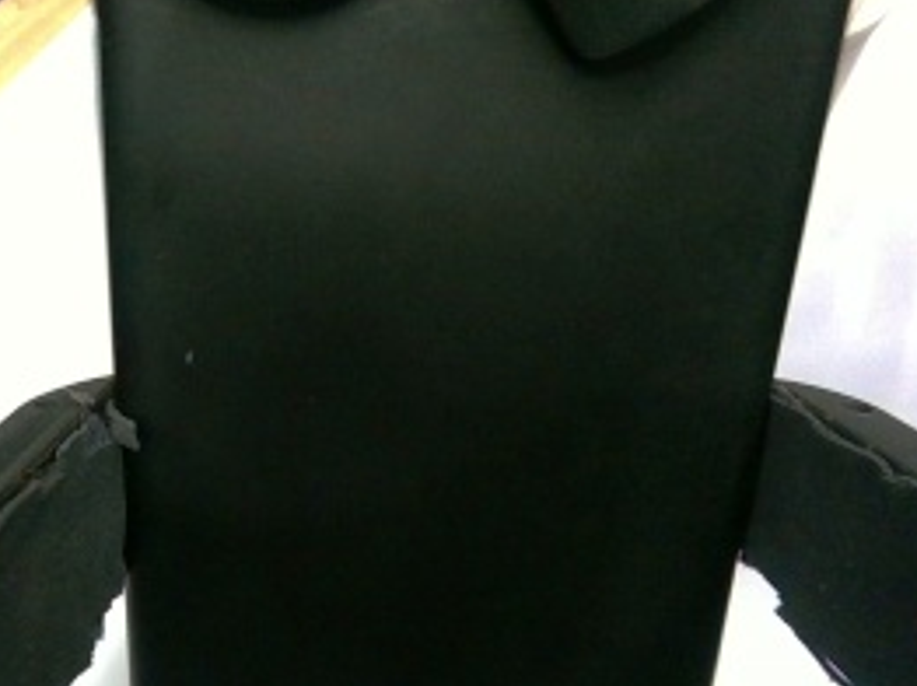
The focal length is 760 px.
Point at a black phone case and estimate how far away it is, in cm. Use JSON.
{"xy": [456, 225], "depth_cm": 7.8}
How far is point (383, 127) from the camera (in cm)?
7.7
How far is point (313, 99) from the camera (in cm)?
7.7
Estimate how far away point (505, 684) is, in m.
0.083
